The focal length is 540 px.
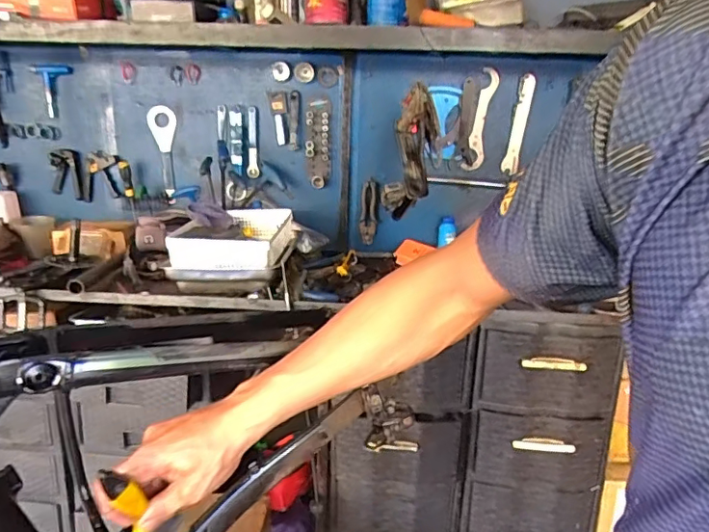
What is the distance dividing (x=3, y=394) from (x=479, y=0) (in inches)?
52.12

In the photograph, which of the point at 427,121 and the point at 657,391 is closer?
the point at 657,391

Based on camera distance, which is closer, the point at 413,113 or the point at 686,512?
the point at 686,512

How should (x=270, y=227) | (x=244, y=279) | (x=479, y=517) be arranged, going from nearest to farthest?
(x=244, y=279), (x=479, y=517), (x=270, y=227)

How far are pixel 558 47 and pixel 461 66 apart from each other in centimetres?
26.1

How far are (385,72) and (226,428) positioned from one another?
1.185 metres

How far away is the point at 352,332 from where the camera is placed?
477 millimetres

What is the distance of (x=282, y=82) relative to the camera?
1.466 m

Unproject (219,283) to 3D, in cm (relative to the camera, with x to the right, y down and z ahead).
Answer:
(-31.7, 4.2, 125.7)

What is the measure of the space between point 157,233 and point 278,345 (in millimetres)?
987

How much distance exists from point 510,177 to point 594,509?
873mm

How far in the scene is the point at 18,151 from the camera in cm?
152.8

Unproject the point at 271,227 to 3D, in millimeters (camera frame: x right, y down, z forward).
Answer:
(-234, -107, 1507)

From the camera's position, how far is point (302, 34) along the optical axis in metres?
1.251

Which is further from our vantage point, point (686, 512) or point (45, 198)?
point (45, 198)

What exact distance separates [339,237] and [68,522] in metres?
1.060

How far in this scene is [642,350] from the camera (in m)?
0.283

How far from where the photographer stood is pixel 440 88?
142.9 cm

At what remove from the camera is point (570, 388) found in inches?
49.00

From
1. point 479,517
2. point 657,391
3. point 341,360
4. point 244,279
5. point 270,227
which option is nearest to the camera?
point 657,391

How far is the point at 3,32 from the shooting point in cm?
129.7

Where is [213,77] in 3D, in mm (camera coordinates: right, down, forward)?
(-396, -528, 1502)

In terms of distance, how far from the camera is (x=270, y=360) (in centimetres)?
54.3
